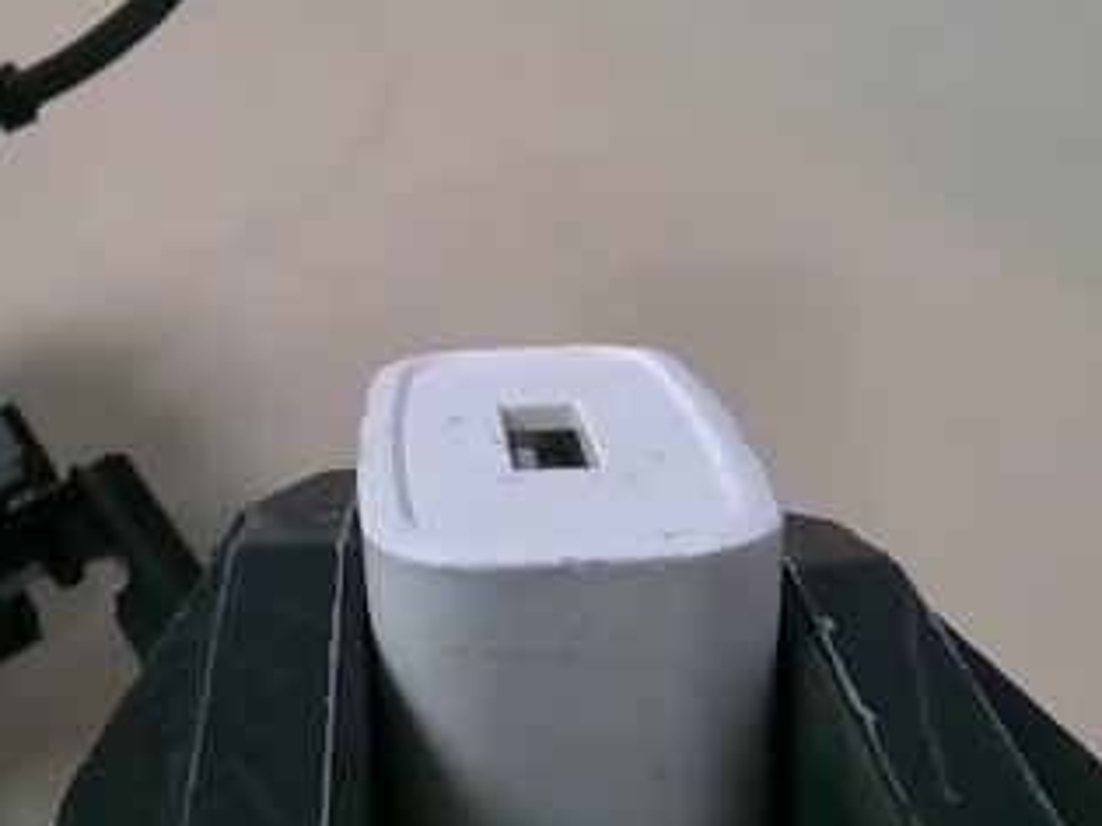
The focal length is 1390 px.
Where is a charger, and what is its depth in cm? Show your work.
Position in the image: (561, 673)
Endpoints: (397, 749), (767, 749)
Span in the image = 767 - 397 = 370 px
Actual span ~ 1.9 cm
Distance from the camera = focal length * actual span / span in the image = 1390 * 1.9 / 370 = 7.1 cm
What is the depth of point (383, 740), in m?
0.07
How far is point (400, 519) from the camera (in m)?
0.07
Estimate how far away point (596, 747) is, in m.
0.07
